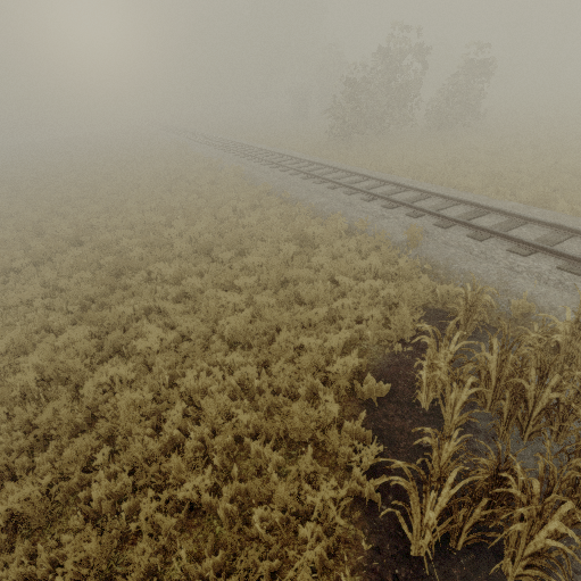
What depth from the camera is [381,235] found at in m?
10.7

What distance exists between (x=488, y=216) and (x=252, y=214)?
27.7 ft

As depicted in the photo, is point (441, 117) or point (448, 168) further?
point (441, 117)

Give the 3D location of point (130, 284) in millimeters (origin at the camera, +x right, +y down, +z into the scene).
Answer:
(-4817, -207, 10831)

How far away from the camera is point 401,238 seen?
11.1m

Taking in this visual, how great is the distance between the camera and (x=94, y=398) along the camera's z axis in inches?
275

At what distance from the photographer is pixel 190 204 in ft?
52.9

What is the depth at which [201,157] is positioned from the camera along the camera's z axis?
2635cm

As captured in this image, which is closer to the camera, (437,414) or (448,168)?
(437,414)

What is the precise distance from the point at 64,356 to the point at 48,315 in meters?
2.84

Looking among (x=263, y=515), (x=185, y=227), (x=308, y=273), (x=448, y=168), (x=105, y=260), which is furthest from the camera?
(x=448, y=168)

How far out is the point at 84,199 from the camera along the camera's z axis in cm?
1963

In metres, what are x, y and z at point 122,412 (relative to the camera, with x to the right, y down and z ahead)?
(-2.77, 1.97, 6.04)

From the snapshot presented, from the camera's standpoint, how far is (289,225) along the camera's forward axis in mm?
13226

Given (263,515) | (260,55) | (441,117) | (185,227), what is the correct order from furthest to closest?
(260,55)
(441,117)
(185,227)
(263,515)

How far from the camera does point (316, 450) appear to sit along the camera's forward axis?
5.88 metres

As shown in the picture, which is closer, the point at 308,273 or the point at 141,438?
the point at 141,438

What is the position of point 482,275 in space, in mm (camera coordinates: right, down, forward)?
(4645, -392, 8886)

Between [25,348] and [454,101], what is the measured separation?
98.1 feet

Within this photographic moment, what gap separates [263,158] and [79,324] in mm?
16355

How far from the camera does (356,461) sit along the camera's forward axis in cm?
559
